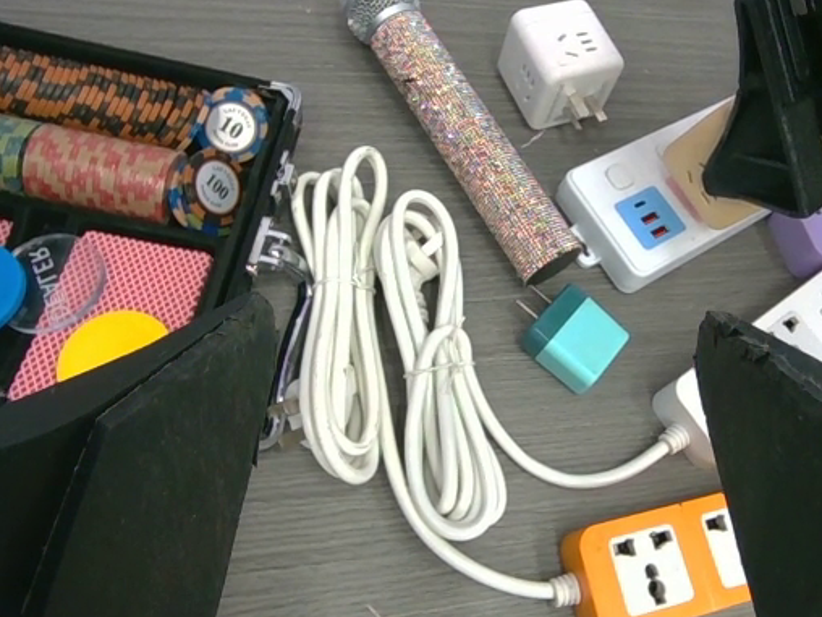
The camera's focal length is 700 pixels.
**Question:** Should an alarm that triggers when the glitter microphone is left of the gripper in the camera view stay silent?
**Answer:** no

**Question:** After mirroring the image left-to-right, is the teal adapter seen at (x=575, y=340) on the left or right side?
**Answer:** left

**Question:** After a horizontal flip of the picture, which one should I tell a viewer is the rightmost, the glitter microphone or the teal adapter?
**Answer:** the glitter microphone

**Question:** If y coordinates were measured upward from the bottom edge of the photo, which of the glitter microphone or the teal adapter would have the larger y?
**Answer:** the glitter microphone

